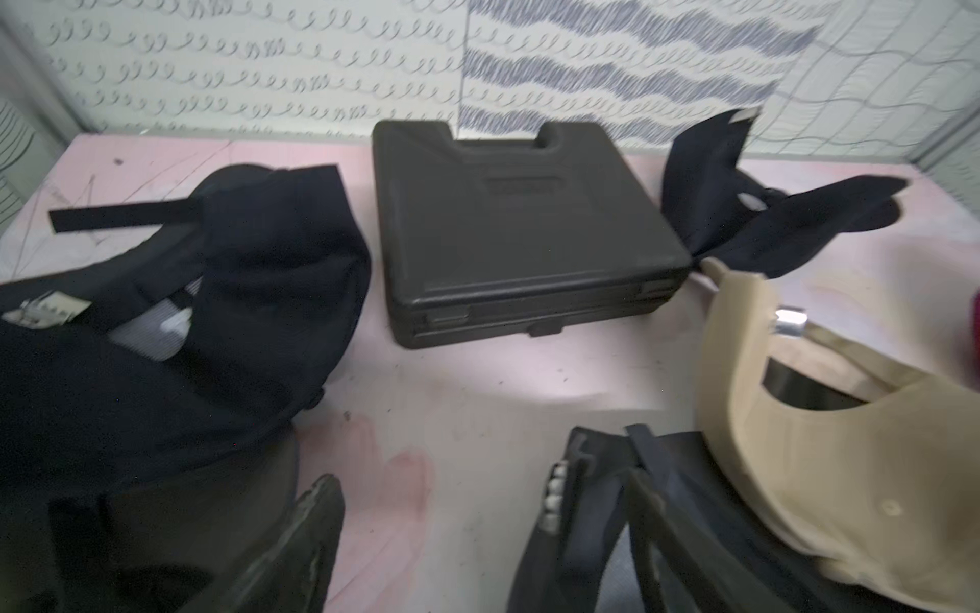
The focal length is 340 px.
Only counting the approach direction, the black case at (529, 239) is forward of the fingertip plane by 17 cm.
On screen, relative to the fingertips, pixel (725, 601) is lower.
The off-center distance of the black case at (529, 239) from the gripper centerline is 3 cm right.
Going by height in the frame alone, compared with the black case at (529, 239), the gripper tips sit lower.
